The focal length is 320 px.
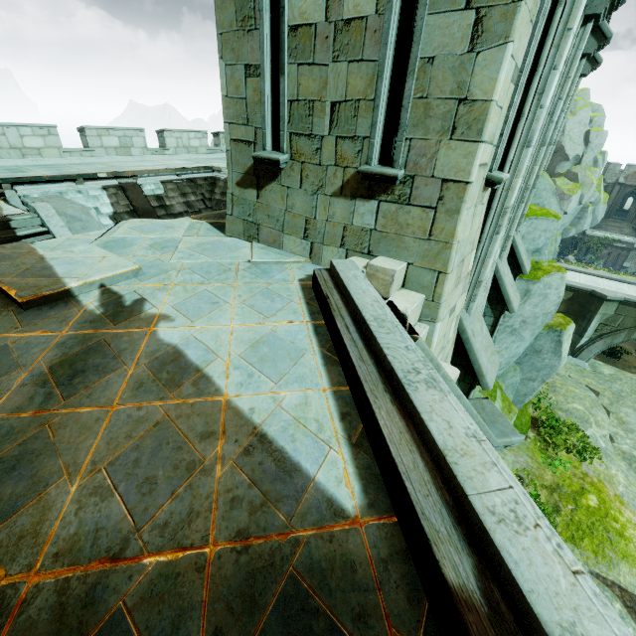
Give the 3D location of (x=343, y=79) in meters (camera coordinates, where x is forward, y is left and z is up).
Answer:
(3.39, -0.27, 2.55)

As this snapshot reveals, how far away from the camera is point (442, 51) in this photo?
111 inches

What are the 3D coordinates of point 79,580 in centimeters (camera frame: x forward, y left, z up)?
(132, 99, -109)

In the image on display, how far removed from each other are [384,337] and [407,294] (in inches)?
60.4

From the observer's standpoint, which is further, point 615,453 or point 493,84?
point 615,453

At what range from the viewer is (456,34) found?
2729 millimetres

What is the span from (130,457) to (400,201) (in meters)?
3.38

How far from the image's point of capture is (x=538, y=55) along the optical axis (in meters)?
3.53

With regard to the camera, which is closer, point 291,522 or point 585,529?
point 291,522

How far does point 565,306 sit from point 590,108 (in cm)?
3670

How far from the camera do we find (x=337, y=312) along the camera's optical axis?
9.42 feet

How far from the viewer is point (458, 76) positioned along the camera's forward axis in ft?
9.29

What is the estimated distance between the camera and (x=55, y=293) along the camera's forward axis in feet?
10.4

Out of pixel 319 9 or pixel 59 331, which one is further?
pixel 319 9

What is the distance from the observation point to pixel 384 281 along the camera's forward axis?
11.9ft

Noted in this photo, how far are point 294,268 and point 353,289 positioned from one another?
1.48 meters

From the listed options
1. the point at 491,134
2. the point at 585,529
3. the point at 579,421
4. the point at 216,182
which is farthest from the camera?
the point at 579,421

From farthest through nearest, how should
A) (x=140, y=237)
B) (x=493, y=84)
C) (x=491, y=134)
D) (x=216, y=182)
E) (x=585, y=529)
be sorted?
1. (x=216, y=182)
2. (x=585, y=529)
3. (x=140, y=237)
4. (x=491, y=134)
5. (x=493, y=84)

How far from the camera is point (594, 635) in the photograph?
1.00m

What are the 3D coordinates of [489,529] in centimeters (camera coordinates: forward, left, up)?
(125, -67, -83)

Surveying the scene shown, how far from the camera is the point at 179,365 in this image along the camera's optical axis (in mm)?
2492

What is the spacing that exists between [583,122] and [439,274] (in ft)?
178

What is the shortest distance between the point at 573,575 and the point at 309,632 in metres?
0.99
